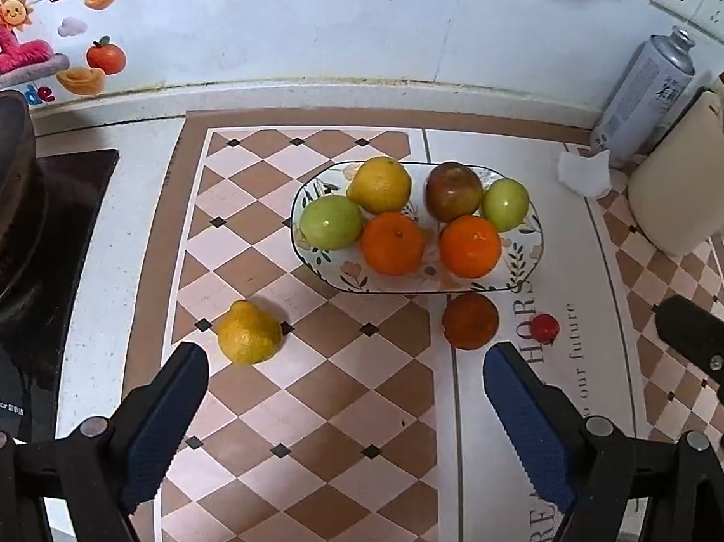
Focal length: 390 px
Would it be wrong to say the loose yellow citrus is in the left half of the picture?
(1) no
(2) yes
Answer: (1)
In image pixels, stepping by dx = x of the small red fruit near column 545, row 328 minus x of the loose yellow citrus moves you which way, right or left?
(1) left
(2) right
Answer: (2)
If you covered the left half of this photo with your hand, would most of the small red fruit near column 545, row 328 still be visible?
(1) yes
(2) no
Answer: (1)
